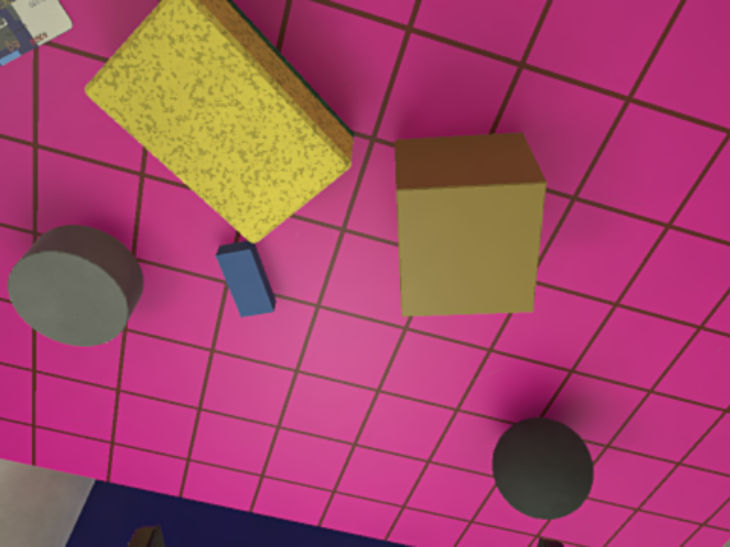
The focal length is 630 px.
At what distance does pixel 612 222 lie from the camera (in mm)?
309

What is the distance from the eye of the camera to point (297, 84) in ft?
0.854

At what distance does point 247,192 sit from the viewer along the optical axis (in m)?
0.266

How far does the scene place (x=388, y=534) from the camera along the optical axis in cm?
45.6

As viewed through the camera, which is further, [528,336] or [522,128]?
[528,336]

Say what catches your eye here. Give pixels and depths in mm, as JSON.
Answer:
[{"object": "block", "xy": [469, 224], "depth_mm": 253}, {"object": "cylinder", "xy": [76, 286], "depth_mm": 307}, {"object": "sponge", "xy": [224, 113], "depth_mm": 247}, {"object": "ball", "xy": [543, 468], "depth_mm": 342}]

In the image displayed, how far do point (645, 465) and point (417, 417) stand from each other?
0.153m

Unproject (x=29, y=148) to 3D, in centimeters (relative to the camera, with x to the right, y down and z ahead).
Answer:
(-15.8, -5.9, 29.5)

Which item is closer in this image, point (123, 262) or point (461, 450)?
point (123, 262)

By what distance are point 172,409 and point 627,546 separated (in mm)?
334

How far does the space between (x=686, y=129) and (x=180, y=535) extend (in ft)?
1.952

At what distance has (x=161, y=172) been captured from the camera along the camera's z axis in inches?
11.81

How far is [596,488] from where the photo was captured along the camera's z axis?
42.1 centimetres

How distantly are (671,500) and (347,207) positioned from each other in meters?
0.306

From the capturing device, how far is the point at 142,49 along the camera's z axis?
234 mm

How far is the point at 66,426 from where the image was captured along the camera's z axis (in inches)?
15.82

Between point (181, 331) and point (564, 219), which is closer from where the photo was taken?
point (564, 219)

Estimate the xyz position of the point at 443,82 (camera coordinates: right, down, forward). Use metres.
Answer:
(0.034, -0.083, 0.273)
